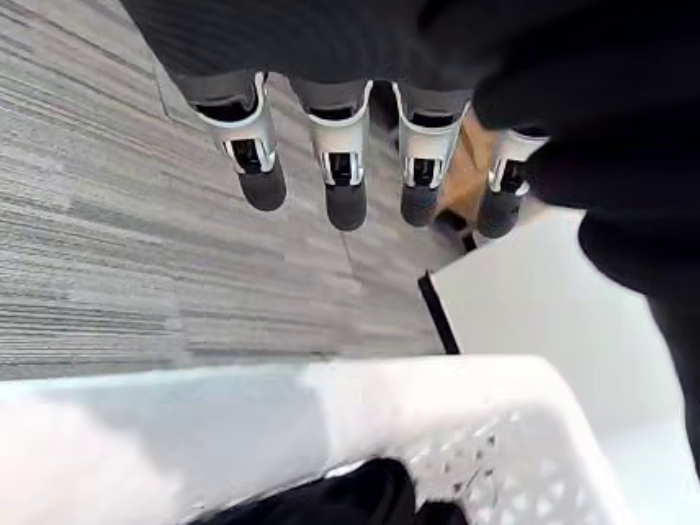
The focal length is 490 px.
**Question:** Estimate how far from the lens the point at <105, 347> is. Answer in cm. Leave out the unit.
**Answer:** 63.9

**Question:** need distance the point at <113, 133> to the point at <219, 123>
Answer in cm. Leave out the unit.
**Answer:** 75.8

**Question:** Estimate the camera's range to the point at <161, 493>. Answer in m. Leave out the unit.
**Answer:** 0.083

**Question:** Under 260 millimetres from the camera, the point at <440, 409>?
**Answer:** yes

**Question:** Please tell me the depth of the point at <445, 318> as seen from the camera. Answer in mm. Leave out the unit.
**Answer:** 1414

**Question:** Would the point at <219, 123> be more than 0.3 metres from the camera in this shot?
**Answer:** no

